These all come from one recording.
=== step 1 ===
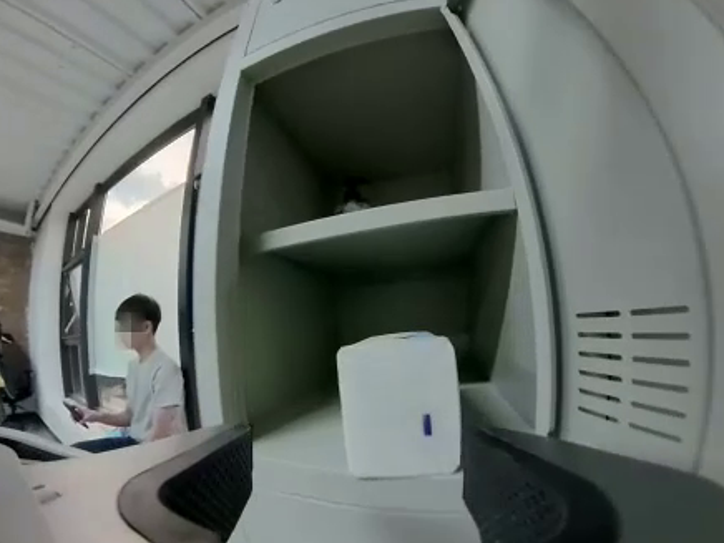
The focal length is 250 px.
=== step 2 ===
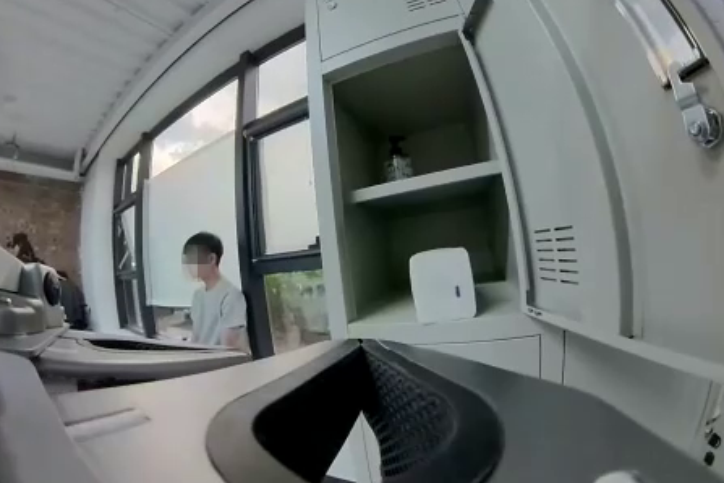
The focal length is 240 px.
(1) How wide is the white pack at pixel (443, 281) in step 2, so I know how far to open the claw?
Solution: Around 80 millimetres
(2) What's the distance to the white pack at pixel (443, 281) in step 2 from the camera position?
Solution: Around 295 millimetres
